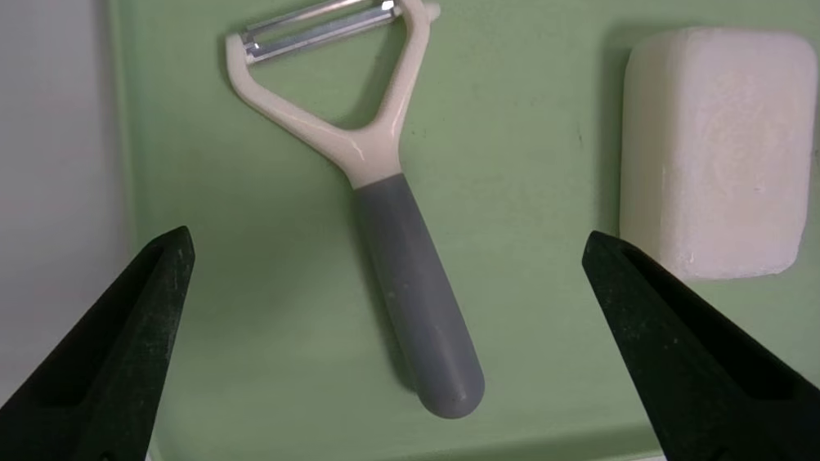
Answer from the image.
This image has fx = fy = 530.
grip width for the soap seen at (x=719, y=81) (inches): 2.5
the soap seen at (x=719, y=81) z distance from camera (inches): 6.9
